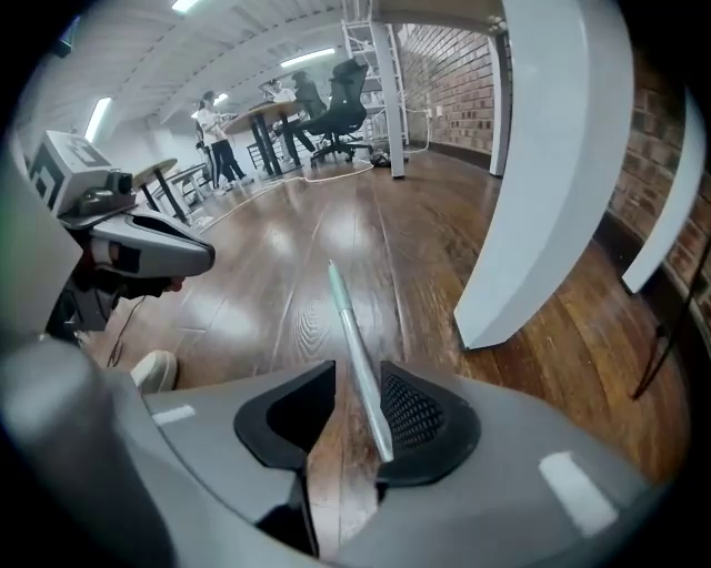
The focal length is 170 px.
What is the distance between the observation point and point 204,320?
0.254 m

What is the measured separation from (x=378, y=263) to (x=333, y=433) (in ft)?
0.787

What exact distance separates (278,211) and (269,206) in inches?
5.29

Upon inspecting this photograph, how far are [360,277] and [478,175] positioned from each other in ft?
2.687

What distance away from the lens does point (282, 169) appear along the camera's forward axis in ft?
5.805

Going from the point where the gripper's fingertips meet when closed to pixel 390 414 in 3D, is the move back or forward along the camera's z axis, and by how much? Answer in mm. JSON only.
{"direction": "back", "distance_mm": 21}

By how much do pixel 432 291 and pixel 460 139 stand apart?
1.308 m

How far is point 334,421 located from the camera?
5.22 inches

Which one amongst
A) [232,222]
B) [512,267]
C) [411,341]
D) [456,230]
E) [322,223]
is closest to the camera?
[512,267]

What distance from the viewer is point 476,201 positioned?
0.410m

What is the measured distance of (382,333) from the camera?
0.628ft

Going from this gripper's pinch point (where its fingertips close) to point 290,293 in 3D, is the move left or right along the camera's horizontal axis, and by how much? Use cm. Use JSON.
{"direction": "left", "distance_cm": 10.4}

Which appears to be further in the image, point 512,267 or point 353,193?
point 353,193

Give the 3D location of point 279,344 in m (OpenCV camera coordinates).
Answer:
(-0.104, 0.085, 0.202)

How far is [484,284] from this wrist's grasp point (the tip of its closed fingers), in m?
0.118

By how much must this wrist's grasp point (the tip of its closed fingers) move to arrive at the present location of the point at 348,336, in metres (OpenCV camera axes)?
(-0.004, 0.012, 0.080)

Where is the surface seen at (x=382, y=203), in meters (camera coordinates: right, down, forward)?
(0.074, -0.227, 0.465)

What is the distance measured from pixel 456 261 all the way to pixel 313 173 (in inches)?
48.54

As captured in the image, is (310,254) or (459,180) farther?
(459,180)

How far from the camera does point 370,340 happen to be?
0.617ft

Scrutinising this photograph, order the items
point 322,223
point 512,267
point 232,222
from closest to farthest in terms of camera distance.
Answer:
point 512,267 < point 322,223 < point 232,222

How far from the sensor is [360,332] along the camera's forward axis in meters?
0.197

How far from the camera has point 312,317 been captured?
0.225 meters

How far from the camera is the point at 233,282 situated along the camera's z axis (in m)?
0.320

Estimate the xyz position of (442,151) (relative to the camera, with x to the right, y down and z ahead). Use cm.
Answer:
(71.6, -108.8, 111.1)

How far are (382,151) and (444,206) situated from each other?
737mm

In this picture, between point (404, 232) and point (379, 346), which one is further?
point (404, 232)
